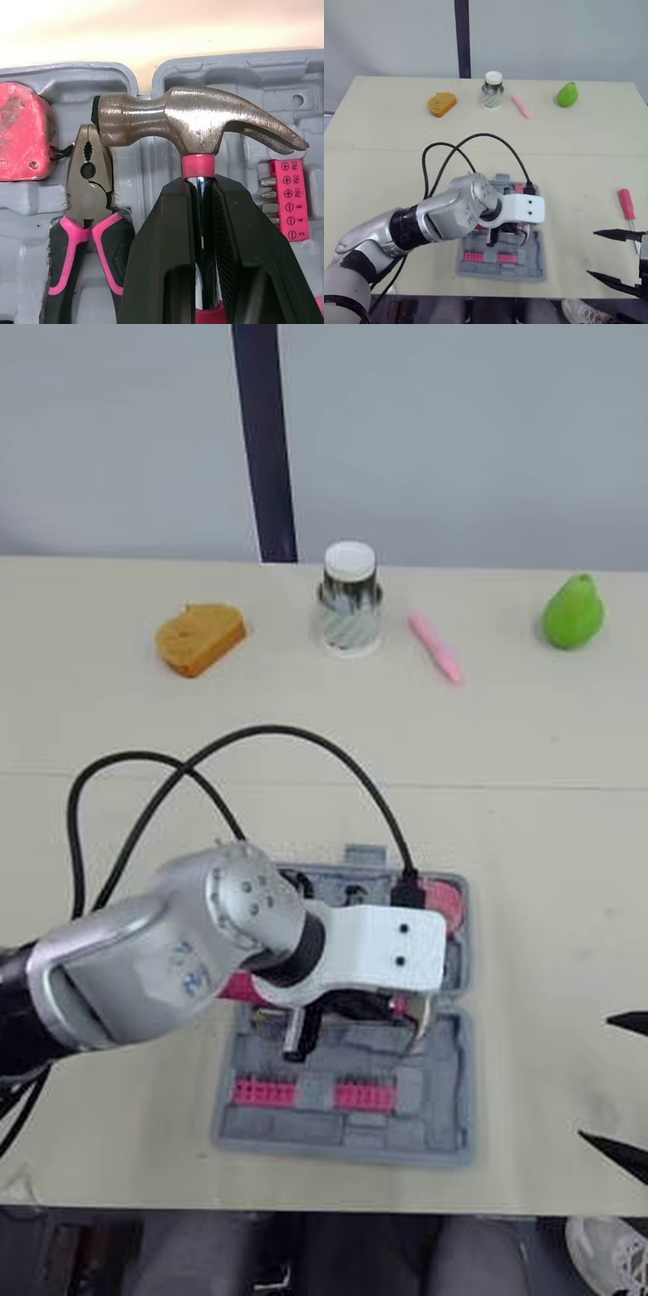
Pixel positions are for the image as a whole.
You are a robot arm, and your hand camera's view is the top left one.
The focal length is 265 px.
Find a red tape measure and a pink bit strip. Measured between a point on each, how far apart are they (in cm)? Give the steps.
Red tape measure: pixel (5, 132), depth ≈ 15.2 cm
Pink bit strip: pixel (287, 199), depth ≈ 14.9 cm
Gap across the image ≈ 16.7 cm
Depth gap = 15.2 - 14.9 = 0.3 cm
Straight-line distance = √(gap across the image² + depth gap²) = √(16.7² + 0.3²) = 16.7 cm
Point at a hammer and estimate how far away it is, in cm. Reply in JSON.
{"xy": [193, 121], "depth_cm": 9.2}
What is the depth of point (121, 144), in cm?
9.8
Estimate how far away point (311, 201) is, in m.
0.15
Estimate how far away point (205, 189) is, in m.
0.09
